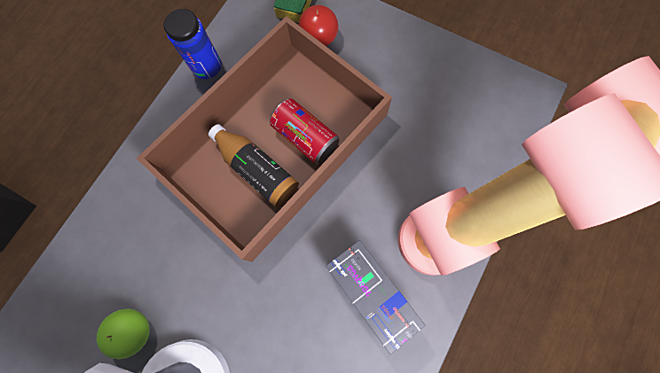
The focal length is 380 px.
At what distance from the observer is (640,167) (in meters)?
0.319

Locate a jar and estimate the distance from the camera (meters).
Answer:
[192, 43], 0.671 meters

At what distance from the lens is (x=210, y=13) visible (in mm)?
1885

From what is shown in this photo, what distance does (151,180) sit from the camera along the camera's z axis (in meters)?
0.735

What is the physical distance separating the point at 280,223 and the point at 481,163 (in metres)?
0.391

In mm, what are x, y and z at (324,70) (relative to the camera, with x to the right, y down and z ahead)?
(-12, -236, 778)

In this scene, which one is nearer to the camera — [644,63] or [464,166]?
[644,63]

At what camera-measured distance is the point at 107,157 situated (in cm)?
171.3

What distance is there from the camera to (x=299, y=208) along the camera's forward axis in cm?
70.0

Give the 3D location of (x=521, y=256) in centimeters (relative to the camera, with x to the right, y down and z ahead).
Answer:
(77.5, 28.4, 155.7)

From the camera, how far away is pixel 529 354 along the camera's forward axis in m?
1.466

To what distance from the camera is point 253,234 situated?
0.700 meters

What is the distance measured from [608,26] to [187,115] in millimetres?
2037

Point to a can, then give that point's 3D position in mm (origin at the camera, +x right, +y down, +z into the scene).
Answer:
(303, 130), at (-47, -99, 678)

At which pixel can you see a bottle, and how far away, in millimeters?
(255, 166), 669 millimeters

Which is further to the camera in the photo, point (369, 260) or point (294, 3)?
point (294, 3)

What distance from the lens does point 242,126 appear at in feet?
2.473

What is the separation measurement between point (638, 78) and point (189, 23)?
0.637 meters

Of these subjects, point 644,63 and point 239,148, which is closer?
point 644,63

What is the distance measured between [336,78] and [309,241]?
32.7 centimetres
